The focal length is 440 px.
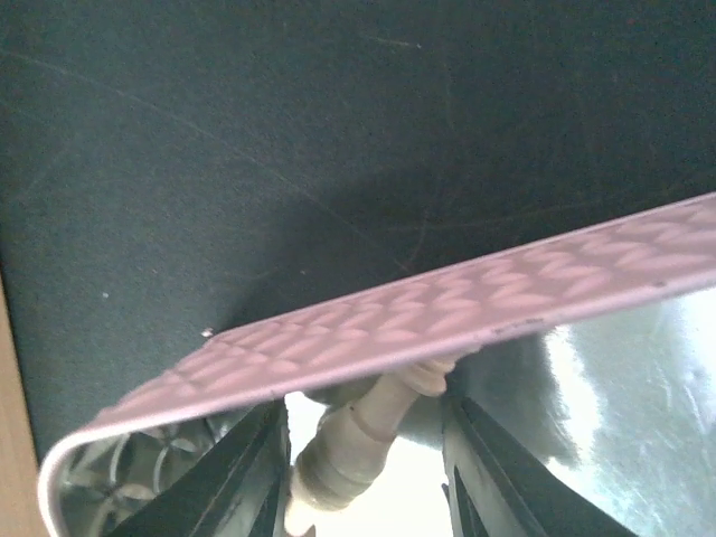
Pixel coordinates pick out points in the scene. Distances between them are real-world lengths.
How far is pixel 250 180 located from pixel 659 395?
0.103m

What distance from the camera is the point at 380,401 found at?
89 mm

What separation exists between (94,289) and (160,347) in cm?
2.4

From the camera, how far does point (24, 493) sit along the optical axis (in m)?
0.129

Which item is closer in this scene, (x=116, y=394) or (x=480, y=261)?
(x=480, y=261)

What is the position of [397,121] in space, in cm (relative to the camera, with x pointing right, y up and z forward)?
(1.0, 3.3, 9.6)

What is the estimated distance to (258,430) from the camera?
0.245 feet

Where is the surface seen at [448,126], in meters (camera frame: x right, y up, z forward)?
(0.020, 0.031, 0.094)

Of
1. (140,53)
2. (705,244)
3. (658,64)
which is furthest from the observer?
(140,53)

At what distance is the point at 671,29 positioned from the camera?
0.273 feet

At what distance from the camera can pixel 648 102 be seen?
0.086 meters

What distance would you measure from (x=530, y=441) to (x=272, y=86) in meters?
0.100

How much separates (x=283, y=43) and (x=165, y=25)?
0.099 feet

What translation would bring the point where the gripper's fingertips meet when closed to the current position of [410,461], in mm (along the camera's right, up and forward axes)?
(11, -13, 11)

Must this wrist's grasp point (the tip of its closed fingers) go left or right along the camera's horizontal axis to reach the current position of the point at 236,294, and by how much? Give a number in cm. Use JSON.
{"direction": "left", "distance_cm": 3.2}

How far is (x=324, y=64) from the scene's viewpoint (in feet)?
0.318

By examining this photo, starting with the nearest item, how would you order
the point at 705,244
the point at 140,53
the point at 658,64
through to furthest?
the point at 705,244 → the point at 658,64 → the point at 140,53

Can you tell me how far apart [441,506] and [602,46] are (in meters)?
0.108

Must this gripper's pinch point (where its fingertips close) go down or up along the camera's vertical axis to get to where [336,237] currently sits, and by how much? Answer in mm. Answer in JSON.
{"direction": "up", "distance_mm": 41}

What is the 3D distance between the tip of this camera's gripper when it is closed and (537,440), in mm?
40

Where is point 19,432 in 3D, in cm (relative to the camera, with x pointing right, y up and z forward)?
(-9.8, -4.8, 12.7)

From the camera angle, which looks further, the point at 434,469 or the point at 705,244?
the point at 434,469

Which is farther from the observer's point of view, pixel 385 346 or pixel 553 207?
pixel 553 207

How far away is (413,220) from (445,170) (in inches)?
0.51

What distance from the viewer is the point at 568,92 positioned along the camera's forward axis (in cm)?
8.8

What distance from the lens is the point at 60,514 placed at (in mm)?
70

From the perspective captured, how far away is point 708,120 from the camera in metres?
0.084
